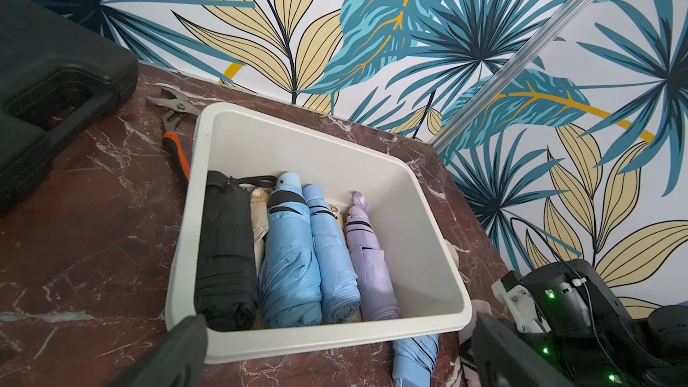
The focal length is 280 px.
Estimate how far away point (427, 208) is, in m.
0.372
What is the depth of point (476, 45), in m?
0.705
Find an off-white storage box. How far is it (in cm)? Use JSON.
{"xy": [248, 143], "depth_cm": 31.5}
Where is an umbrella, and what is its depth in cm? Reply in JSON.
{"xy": [289, 268], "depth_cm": 27.3}
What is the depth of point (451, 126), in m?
0.901
